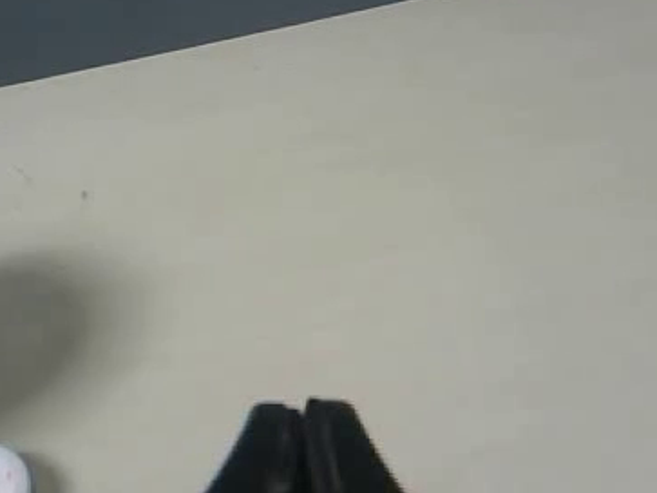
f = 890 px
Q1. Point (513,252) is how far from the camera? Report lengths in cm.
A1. 42.2 centimeters

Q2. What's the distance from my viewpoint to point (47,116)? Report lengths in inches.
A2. 24.0 inches

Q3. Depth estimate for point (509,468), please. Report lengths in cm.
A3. 32.5 centimeters

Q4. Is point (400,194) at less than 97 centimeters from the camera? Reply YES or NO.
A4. YES

